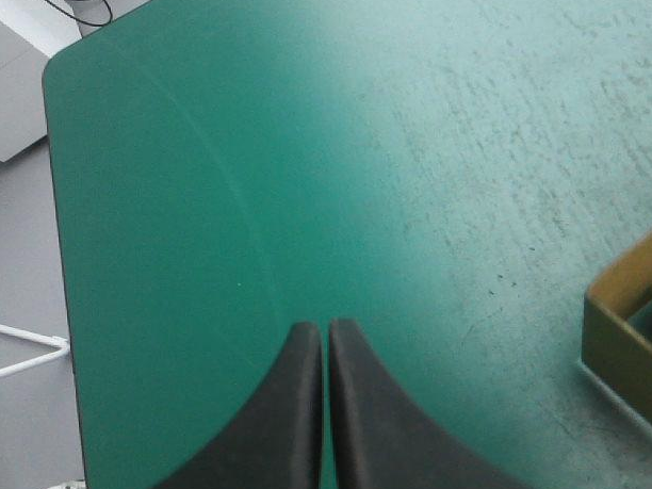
If you measured straight from point (82,420) to point (218,150) with a ruler, what would you get? I need it in metres. A rough figure will do. Answer: 0.26 metres
What distance separates point (218,150) from the camera? I need it in metres. A rough figure will do. Answer: 0.48 metres
For this image, determine the depth of point (587,251). I need it in metres. A rough figure will do. Answer: 0.37 metres
Could you work out the distance between point (587,251) and point (82,188)? I need it in metres. A rough figure will do. Answer: 0.46 metres
the depth at point (82,188)? I need it in metres. A rough figure will do. Answer: 0.53 metres
Depth of point (564,466) from the viewer? I need it in metres. A rough figure will do. Answer: 0.34 metres
Which sits closer to the camera, point (170,271) or point (48,280), in this frame? Answer: point (170,271)
